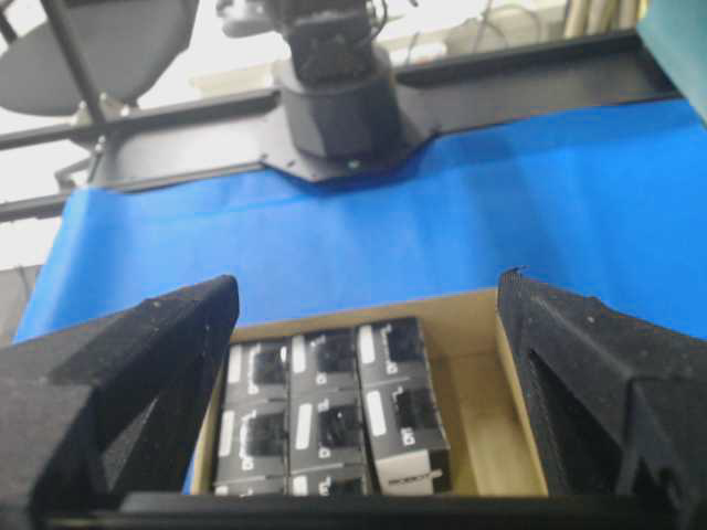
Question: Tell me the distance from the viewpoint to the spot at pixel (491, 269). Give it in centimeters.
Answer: In camera coordinates, the spot at pixel (491, 269) has a depth of 61.9 cm.

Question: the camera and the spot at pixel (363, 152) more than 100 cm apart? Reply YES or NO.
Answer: NO

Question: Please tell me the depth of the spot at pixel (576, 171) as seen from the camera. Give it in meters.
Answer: In this image, the depth of the spot at pixel (576, 171) is roughly 0.661 m.

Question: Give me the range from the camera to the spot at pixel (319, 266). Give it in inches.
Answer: The spot at pixel (319, 266) is at a depth of 26.0 in.

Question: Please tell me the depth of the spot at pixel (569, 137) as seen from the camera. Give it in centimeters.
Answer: The z-distance from the camera to the spot at pixel (569, 137) is 68.7 cm.

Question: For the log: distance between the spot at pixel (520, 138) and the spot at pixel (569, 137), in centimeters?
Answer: The 3D distance between the spot at pixel (520, 138) and the spot at pixel (569, 137) comes to 4.5 cm.

